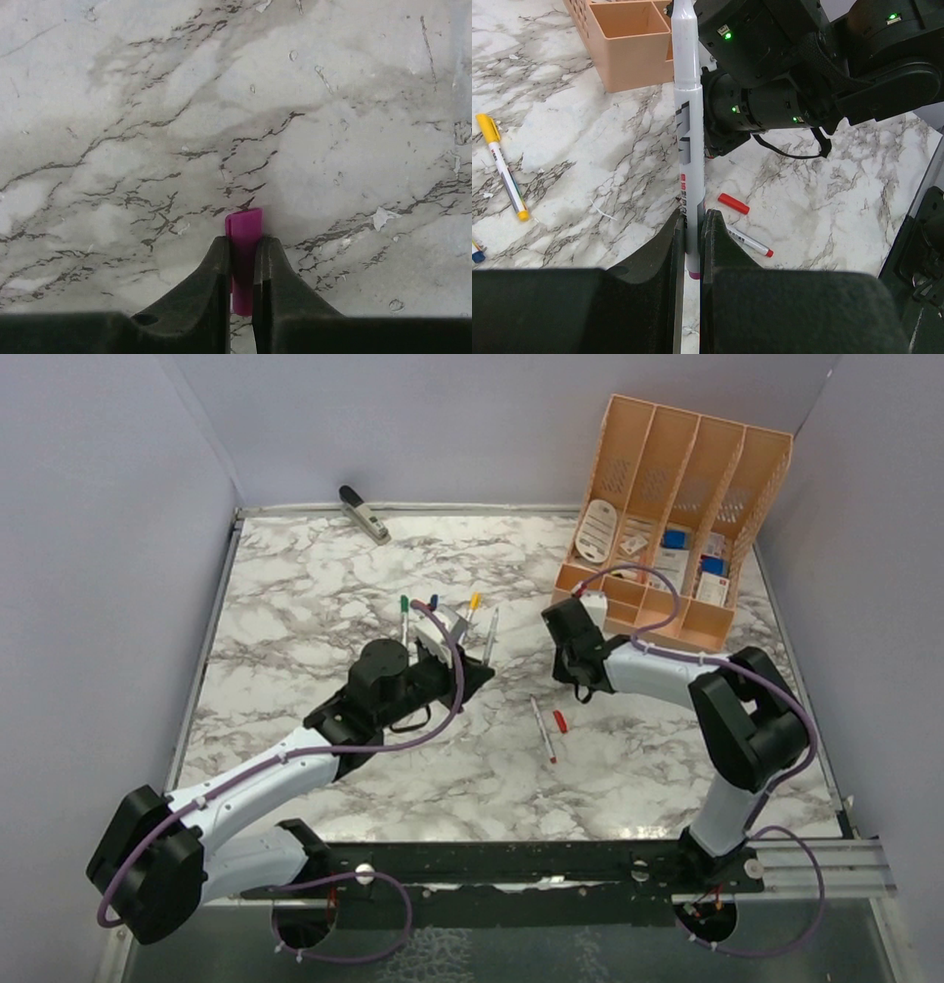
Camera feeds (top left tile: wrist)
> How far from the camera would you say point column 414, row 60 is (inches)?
5.3 in
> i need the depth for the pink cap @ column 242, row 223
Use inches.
5.6 in
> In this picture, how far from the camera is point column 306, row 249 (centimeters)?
14.9 cm
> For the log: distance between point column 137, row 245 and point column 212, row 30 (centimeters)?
8.7 cm
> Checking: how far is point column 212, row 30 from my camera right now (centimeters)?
14.2 cm
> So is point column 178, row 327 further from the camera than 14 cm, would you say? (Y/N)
N
